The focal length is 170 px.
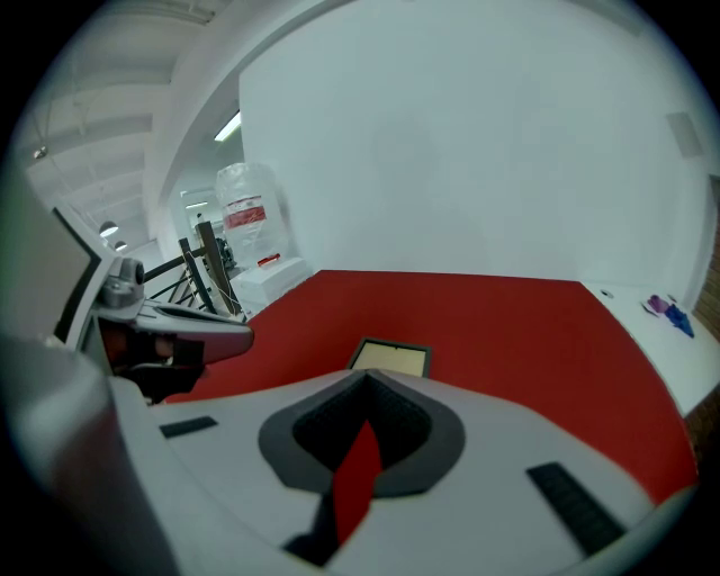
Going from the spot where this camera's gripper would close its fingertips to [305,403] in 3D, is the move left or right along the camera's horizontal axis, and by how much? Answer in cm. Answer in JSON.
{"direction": "left", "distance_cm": 1.8}

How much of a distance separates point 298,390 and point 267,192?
831 millimetres

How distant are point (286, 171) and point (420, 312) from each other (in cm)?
88.5

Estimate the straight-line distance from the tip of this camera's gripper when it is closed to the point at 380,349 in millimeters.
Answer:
259

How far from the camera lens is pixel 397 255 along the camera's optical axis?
0.689m

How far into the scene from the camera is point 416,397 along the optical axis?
70mm

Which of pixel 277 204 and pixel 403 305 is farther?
pixel 277 204

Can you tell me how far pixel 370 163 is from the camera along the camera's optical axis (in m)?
0.567

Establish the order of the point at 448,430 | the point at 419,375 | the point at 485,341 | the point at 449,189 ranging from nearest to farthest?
the point at 448,430, the point at 419,375, the point at 485,341, the point at 449,189

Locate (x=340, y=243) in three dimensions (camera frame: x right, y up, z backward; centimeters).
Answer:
(-10.4, 19.6, -77.6)

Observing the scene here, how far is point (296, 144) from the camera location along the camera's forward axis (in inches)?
24.95

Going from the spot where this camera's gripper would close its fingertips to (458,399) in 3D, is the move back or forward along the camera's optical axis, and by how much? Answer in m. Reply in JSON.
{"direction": "back", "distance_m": 0.044}

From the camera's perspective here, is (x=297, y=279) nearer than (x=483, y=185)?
No

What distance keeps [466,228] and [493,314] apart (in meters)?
0.318

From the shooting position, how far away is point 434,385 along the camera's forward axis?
0.080 meters

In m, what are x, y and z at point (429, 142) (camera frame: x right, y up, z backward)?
(0.226, 0.488, -0.455)

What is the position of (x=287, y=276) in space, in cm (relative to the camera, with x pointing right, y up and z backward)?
(-34.9, 4.4, -75.0)

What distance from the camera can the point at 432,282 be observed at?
1.917 feet

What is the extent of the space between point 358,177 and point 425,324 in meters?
0.593

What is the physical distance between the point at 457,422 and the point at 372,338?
13.13 inches

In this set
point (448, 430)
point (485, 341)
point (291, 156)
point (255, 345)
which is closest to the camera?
point (448, 430)

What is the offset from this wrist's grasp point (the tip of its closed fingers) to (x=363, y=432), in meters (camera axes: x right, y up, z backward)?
(0.009, -0.168, -0.102)

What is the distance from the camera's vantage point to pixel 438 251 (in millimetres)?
612

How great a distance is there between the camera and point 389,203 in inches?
23.95

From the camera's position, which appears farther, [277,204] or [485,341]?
[277,204]

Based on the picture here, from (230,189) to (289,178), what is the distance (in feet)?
0.974

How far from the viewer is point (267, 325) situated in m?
0.499
